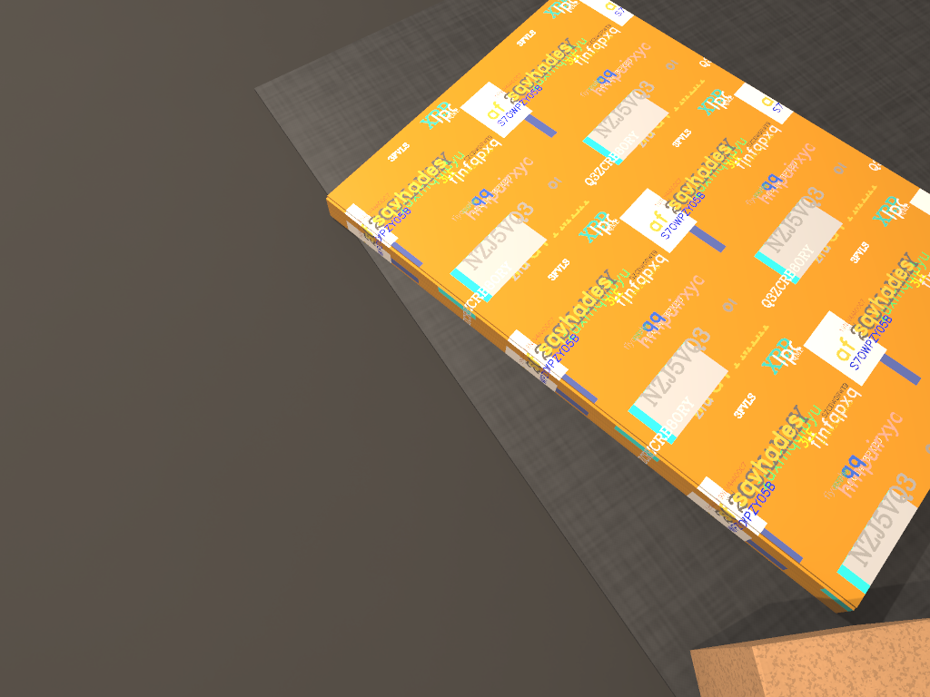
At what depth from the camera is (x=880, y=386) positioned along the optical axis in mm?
262

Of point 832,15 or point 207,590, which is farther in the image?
point 832,15

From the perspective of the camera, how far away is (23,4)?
0.347 metres

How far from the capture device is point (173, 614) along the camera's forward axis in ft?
0.792

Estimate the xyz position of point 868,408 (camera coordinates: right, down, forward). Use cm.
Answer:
(14.2, 2.1, 25.8)

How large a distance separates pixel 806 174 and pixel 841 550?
0.149 m

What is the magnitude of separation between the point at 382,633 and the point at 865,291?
0.214 m

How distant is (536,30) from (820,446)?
0.210m

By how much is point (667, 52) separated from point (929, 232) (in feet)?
0.428

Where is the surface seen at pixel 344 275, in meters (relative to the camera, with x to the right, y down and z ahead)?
(-0.048, -0.029, 0.292)

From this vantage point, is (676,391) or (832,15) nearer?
(676,391)

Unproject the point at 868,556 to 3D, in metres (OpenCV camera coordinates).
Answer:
(0.131, 0.067, 0.238)

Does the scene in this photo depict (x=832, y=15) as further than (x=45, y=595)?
Yes

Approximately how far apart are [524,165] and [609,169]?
1.36 inches

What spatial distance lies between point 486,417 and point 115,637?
5.60 inches

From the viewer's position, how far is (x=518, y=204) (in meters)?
0.290

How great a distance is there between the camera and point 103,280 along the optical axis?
29.0 cm

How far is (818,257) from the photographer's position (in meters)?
0.282

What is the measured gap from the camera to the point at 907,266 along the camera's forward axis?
281 mm

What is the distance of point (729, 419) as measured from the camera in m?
0.256

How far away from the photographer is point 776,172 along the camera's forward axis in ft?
0.976
